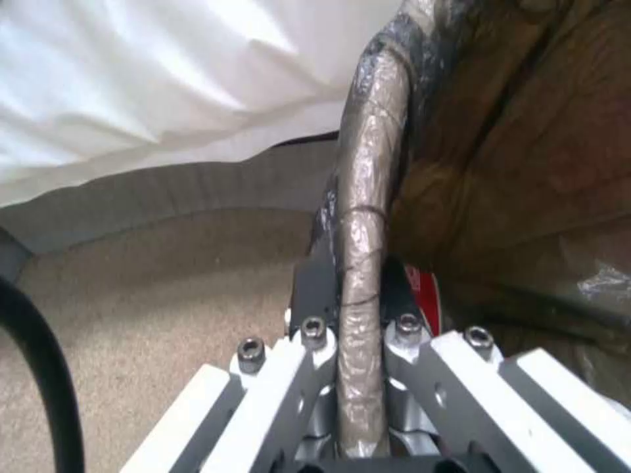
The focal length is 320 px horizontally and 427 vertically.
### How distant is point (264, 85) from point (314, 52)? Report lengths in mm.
55 millimeters.

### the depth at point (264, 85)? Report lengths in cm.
31.5 centimeters.

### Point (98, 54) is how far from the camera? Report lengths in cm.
27.0 centimeters.

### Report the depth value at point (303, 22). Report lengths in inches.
10.9 inches.

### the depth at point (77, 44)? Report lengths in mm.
265 millimeters.

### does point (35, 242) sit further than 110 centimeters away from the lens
No.

